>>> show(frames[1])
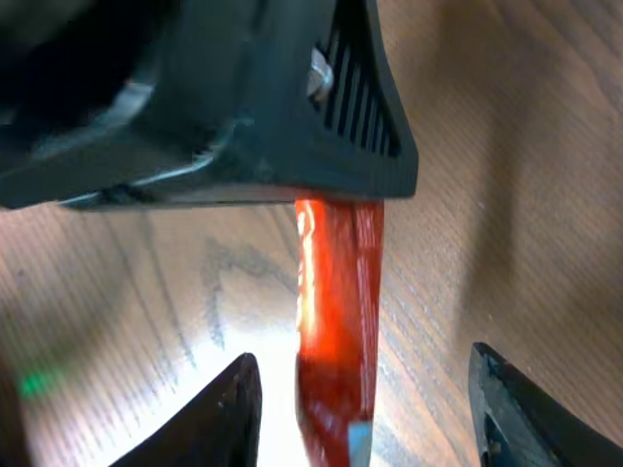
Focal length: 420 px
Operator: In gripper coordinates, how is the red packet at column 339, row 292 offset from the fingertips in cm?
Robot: left by 0.3; up by 1.9; forward by 0.9
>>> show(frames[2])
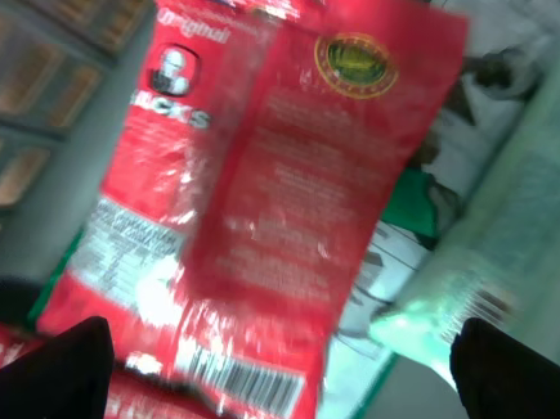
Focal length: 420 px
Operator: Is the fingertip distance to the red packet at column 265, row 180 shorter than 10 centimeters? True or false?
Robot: true
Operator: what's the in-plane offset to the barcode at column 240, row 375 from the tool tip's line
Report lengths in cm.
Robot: left by 1.2; down by 4.3
